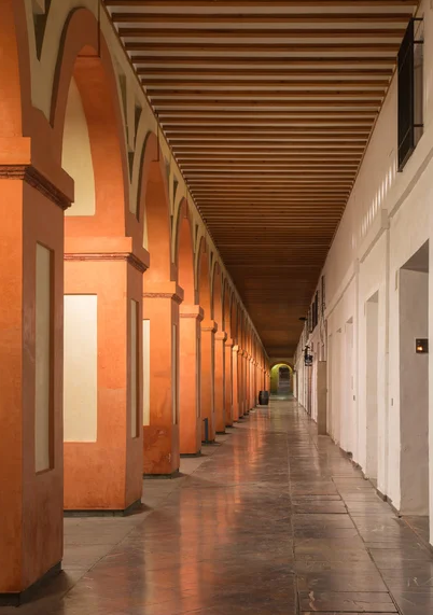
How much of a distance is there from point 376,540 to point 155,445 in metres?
5.08

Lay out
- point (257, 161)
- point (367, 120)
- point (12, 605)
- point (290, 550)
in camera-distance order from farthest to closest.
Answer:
point (257, 161) → point (367, 120) → point (290, 550) → point (12, 605)

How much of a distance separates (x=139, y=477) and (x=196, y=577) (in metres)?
3.72

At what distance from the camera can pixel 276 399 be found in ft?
232

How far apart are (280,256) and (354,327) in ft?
28.8

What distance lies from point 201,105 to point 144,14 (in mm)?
2548

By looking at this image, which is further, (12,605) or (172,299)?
(172,299)

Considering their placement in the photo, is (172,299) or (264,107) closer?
(264,107)

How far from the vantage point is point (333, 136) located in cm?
1217

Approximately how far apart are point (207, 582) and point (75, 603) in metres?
1.06

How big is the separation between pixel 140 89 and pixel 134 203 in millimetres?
1380

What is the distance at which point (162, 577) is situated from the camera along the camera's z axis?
6.42 metres

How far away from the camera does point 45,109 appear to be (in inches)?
248

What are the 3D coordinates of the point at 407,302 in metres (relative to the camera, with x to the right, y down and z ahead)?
(2.07, -0.06, 9.34)

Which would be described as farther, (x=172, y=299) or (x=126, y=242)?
(x=172, y=299)

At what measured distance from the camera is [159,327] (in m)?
12.7

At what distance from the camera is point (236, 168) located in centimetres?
1375

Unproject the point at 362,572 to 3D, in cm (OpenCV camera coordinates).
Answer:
(112, 204, 666)

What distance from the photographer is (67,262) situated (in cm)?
934

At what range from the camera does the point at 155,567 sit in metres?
6.81

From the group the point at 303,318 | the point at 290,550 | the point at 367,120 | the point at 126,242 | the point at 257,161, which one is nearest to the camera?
the point at 290,550

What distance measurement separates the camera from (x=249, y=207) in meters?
16.6

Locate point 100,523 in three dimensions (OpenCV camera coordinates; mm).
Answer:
(-1177, 2200, 8776)
